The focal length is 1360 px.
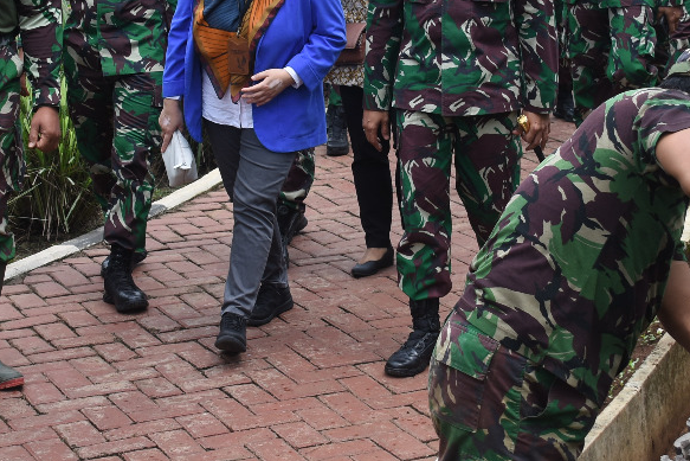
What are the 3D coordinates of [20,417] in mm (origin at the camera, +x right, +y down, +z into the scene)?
(-1268, 729, 5371)

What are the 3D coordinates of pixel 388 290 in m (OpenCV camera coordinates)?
(0.22, 0.30, 6.80)

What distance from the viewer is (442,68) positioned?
216 inches

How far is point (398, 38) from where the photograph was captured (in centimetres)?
578

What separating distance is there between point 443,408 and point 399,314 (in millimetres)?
3065

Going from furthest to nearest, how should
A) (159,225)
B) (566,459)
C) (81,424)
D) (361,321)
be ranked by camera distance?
(159,225), (361,321), (81,424), (566,459)

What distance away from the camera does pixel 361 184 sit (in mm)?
6899

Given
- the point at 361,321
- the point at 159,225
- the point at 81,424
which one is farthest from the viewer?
the point at 159,225

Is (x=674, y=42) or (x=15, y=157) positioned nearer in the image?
(x=15, y=157)

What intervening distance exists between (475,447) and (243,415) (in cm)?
217

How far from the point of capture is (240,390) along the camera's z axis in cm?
564

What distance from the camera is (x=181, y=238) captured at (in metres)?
7.54

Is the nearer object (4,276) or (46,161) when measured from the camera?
(4,276)

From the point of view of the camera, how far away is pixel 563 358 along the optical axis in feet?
10.9

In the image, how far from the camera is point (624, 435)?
4807 mm

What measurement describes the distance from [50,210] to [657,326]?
3488 millimetres

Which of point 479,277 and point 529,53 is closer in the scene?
point 479,277

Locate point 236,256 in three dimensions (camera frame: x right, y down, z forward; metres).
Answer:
(-0.47, 0.11, 5.91)

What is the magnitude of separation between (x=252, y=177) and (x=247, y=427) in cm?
114

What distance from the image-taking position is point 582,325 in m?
3.30

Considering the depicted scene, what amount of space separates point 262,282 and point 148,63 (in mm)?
1208

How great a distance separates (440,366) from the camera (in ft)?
11.3

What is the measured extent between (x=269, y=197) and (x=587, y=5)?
115 inches
